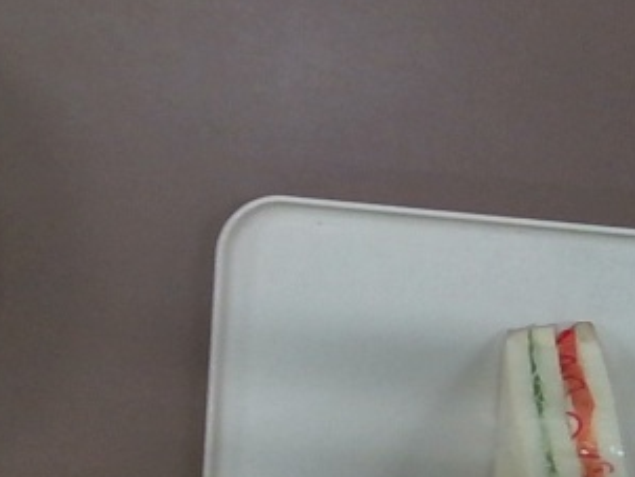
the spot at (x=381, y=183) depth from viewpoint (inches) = 17.3
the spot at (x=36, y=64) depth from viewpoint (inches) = 17.8
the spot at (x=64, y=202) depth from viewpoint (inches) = 18.0
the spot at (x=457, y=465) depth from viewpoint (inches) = 17.5
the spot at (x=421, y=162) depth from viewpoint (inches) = 17.2
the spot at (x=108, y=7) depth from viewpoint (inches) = 17.6
